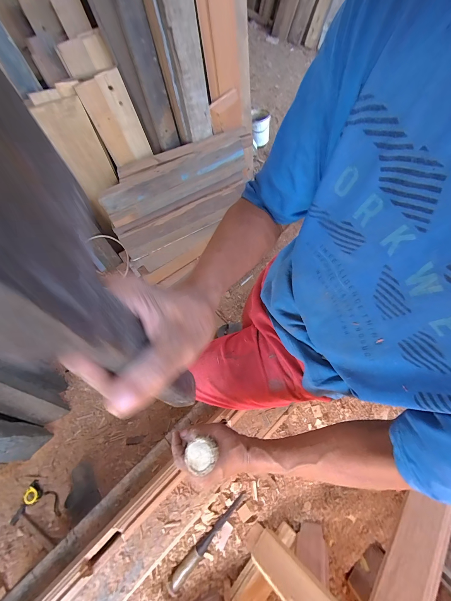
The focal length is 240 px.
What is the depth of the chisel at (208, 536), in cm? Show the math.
Edges: (243, 491), (169, 593)
Real span ≈ 38.7 cm
Apparent span = √((243 - 169)² + (593 - 491)²) = 126 px
Distance from the camera = focal length × real span / apparent span = 240 × 38.7 / 126 = 73.7 cm
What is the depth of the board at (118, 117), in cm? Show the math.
Edges: (94, 75), (131, 162)
Real span ≈ 44.7 cm
Apparent span = √((131 - 94)² + (162 - 75)²) = 95 px
Distance from the camera = focal length × real span / apparent span = 240 × 44.7 / 95 = 112.9 cm
